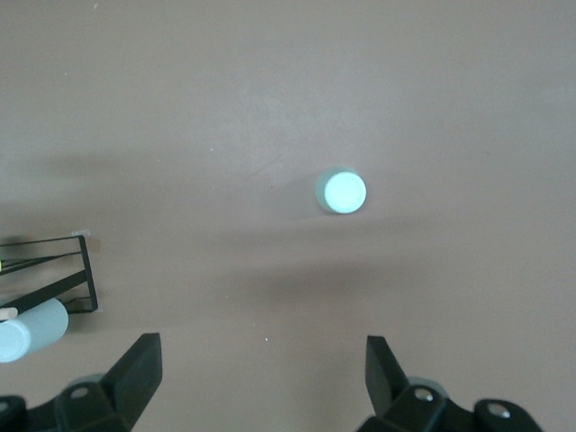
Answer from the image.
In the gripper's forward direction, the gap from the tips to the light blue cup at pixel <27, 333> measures 26.4 centimetres.
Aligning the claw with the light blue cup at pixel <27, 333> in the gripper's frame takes 32.0 centimetres left and 11.8 centimetres down.
